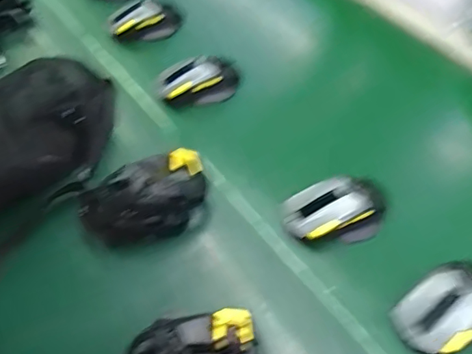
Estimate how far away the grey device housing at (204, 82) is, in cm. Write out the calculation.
Edges: (158, 87), (240, 76)
True size: about 11.3 cm
Size in the image = sqrt((240 - 158)^2 + (87 - 76)^2) = 83 px
Focal length: about 500 px
Distance = focal length * true size / size in the image = 500 * 11.3 / 83 = 68.1 cm
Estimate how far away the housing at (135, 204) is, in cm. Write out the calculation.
Edges: (79, 217), (207, 182)
True size: about 14.6 cm
Size in the image = sqrt((207 - 79)^2 + (217 - 182)^2) = 133 px
Distance = focal length * true size / size in the image = 500 * 14.6 / 133 = 54.9 cm
